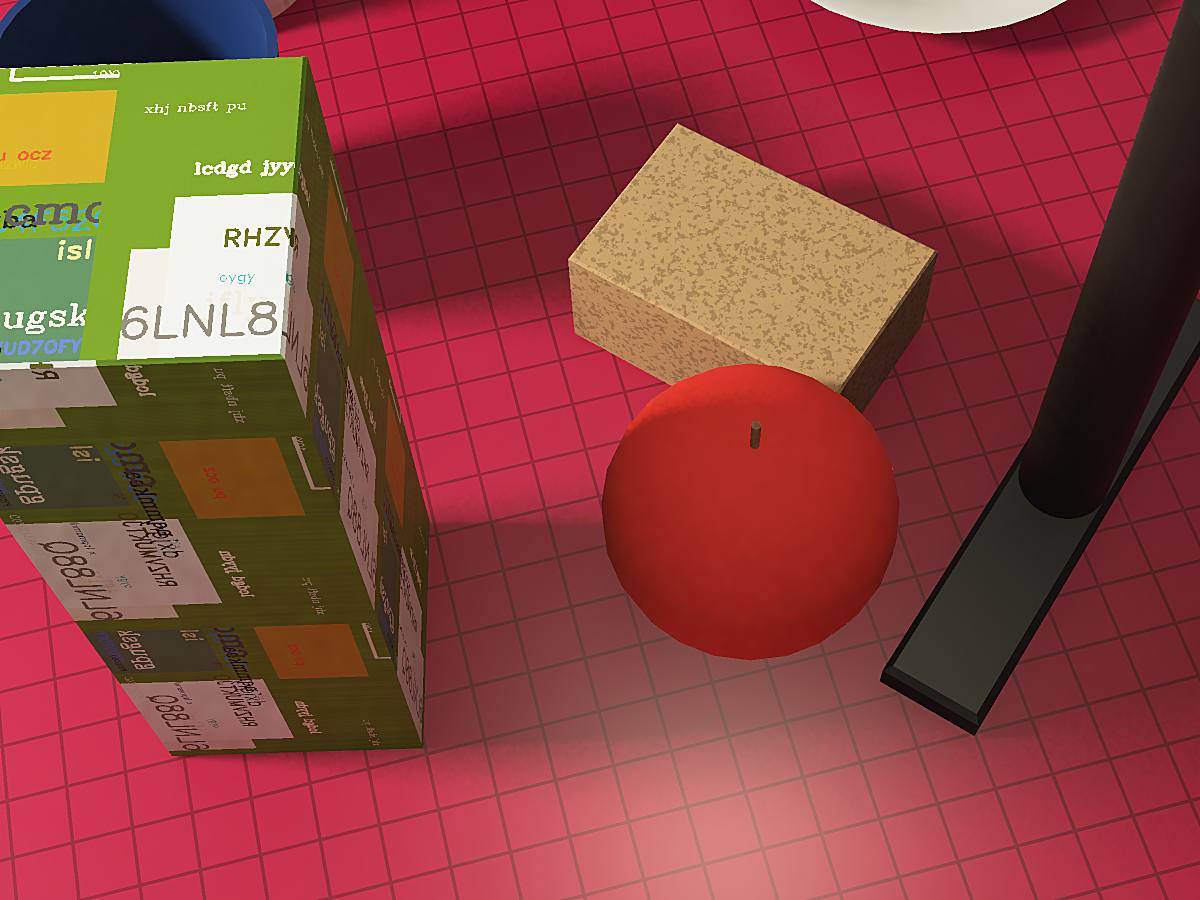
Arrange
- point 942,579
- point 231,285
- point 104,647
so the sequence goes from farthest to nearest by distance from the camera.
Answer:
point 942,579 → point 104,647 → point 231,285

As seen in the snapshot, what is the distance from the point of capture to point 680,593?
469 mm

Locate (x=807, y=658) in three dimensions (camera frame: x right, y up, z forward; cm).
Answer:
(5.9, -6.0, 51.7)

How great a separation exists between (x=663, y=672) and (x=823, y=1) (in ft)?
0.80

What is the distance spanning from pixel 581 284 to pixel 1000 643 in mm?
162

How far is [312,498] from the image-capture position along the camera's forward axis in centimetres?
37.4

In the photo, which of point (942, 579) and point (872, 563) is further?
point (942, 579)

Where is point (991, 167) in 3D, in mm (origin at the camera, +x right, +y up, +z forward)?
(130, 94, 599)

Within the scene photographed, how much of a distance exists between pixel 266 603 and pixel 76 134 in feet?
0.40

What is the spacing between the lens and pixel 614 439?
554mm

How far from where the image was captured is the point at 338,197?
39.3 centimetres

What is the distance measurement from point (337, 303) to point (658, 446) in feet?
0.38

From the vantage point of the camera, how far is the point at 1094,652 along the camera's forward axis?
0.51 m

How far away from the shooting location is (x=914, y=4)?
2.035 ft

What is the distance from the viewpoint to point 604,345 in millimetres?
566

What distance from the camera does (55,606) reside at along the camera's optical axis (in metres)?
0.53

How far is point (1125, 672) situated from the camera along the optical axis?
1.677 ft

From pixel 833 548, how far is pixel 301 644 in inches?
5.37

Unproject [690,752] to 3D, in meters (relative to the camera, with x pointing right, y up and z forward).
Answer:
(0.025, -0.084, 0.504)

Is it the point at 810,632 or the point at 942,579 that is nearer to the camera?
the point at 810,632

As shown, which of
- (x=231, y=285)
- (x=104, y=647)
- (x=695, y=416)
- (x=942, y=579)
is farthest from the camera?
(x=942, y=579)

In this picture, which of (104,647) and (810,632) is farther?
(810,632)

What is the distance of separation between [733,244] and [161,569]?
211 millimetres
